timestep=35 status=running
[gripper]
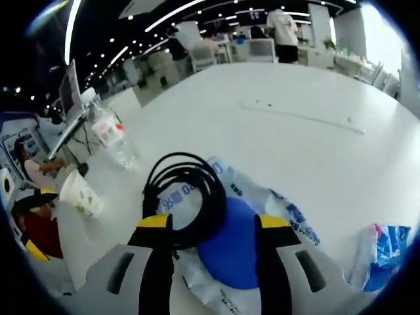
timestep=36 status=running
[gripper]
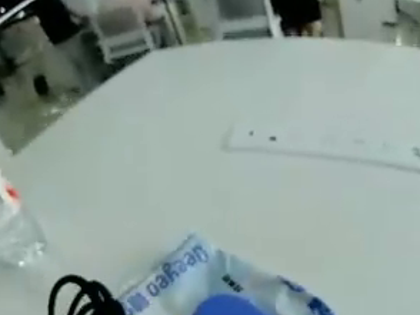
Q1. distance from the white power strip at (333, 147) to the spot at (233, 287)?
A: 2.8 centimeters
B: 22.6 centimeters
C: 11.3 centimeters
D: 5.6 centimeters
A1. B

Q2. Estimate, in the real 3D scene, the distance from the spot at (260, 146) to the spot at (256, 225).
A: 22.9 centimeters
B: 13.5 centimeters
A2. B

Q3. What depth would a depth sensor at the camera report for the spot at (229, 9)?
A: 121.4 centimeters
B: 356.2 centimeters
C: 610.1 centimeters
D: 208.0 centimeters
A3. D

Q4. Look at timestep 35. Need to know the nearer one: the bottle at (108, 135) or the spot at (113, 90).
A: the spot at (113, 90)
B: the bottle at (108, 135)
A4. B

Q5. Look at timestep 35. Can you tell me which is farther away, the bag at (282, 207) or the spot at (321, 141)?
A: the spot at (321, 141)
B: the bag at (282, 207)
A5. A

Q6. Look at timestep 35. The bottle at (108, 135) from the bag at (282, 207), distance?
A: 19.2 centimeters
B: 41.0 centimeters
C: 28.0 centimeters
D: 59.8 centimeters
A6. C

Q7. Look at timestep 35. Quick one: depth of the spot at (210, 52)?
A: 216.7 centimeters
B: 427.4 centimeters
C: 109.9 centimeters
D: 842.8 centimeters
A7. A

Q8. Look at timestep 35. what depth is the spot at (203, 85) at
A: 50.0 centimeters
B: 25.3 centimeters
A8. A

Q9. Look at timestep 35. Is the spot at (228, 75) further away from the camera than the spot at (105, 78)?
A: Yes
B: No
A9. B

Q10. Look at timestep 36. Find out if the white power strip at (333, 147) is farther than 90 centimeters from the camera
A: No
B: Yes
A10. A

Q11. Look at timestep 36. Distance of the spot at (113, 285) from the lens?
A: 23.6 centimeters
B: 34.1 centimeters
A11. A

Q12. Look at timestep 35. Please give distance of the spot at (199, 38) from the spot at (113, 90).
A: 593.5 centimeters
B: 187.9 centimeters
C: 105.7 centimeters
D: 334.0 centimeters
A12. D

